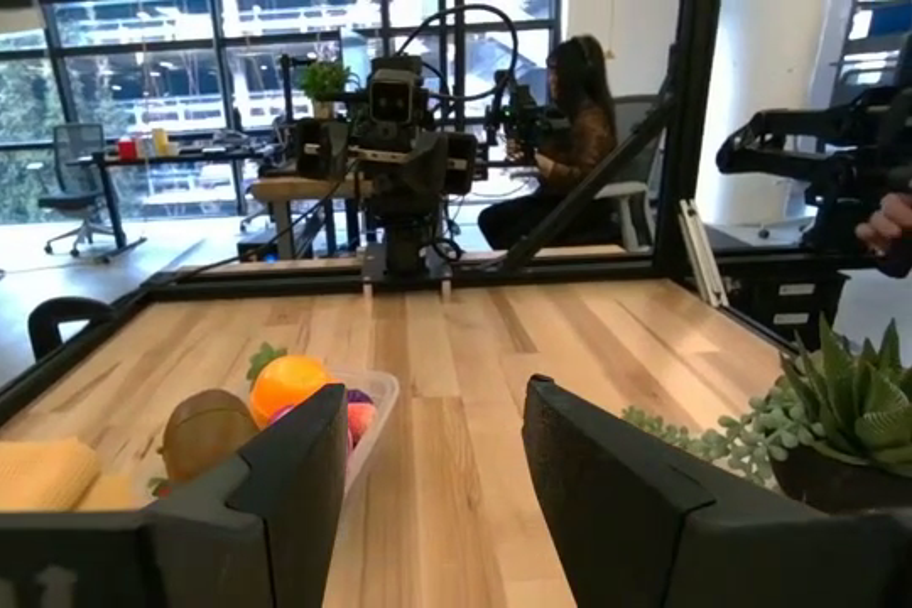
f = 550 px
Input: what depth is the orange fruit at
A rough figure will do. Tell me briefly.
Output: I'd say 35 cm.
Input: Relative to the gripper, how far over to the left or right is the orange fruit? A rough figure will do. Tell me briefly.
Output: Probably 7 cm left.
